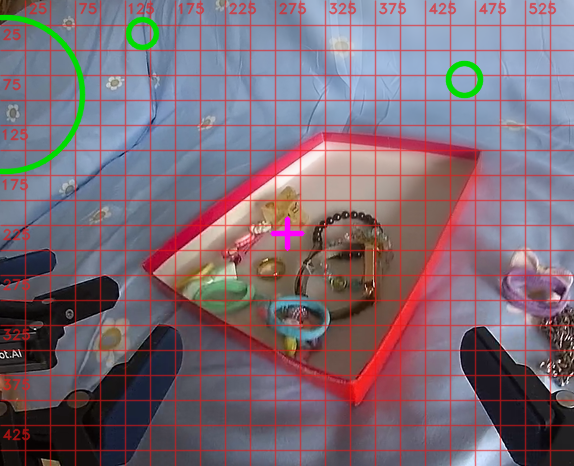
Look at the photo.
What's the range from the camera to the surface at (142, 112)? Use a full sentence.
Relative to the camera, the surface at (142, 112) sits at a depth of 31.1 inches.
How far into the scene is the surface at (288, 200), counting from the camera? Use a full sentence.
From the lens, the surface at (288, 200) is about 12.4 inches away.
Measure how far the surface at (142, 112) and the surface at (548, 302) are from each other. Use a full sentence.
The distance separating the surface at (142, 112) and the surface at (548, 302) is roughly 35.8 inches.
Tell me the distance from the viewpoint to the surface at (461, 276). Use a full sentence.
Relative to the camera, the surface at (461, 276) sits at a depth of 8.4 inches.
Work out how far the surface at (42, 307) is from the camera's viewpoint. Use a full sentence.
The distance between the lens and the surface at (42, 307) is 4.9 inches.
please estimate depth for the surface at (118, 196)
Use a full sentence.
Looking through the camera, the surface at (118, 196) is about 21.2 inches away.
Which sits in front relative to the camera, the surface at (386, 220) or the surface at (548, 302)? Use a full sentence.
Of the surface at (386, 220) and the surface at (548, 302), nearest the camera position is the surface at (548, 302).
